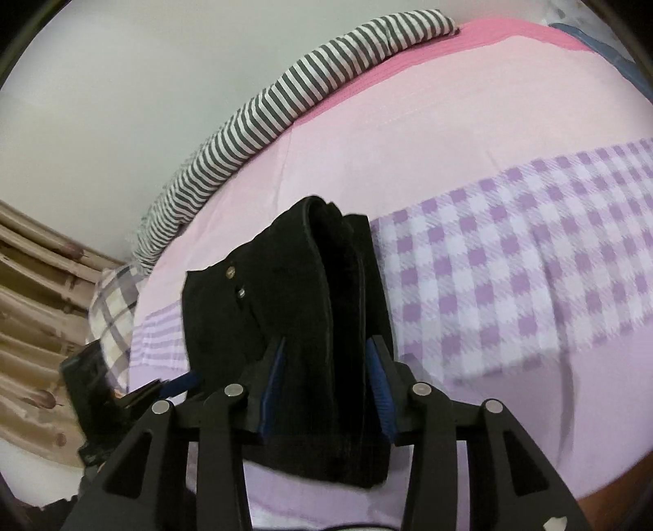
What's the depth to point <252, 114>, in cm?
About 36.1 centimeters

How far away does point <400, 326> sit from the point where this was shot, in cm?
About 16.2 centimeters

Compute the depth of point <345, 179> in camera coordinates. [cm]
About 25.0 centimeters

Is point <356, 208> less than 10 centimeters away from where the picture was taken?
No

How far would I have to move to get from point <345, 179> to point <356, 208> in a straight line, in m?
About 0.046 meters

